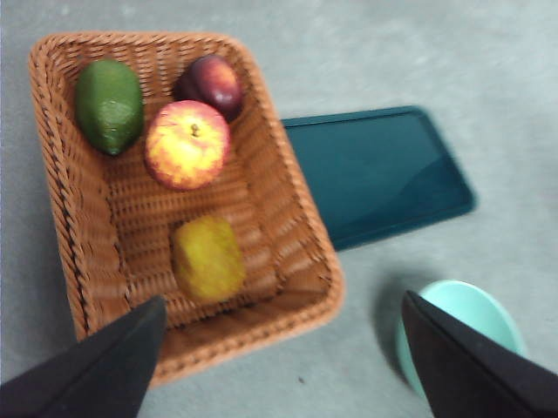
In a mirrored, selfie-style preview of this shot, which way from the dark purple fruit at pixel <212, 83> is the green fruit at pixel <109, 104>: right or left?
right
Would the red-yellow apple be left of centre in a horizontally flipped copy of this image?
no
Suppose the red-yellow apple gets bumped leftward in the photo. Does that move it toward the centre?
no
